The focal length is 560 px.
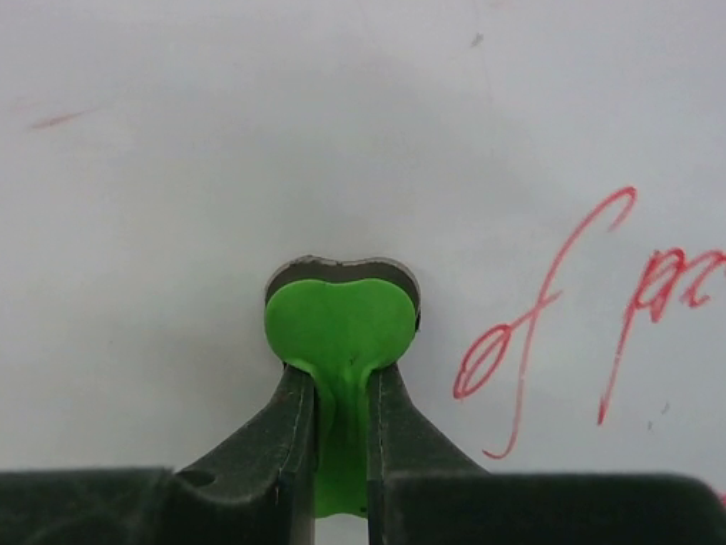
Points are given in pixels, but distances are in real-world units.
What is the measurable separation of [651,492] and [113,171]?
0.465 ft

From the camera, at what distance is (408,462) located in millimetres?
84

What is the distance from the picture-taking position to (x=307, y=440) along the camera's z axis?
98 mm

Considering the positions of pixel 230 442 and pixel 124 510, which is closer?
pixel 124 510

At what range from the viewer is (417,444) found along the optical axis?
0.091 meters

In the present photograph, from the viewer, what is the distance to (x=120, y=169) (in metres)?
0.143

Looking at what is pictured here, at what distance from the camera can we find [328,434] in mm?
132

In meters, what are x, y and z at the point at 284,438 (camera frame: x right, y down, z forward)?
(-0.013, 0.028, 0.093)

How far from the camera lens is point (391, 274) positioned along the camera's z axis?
0.441 feet

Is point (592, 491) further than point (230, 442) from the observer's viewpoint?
No

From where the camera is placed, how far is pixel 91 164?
14.2 centimetres

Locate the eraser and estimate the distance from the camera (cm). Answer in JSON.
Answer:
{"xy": [341, 321], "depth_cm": 12.5}

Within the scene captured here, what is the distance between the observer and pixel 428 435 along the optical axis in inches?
3.77

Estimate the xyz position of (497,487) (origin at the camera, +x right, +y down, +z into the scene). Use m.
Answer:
(0.008, 0.013, 0.033)

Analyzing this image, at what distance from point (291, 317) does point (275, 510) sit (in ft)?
0.216

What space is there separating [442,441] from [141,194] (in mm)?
99
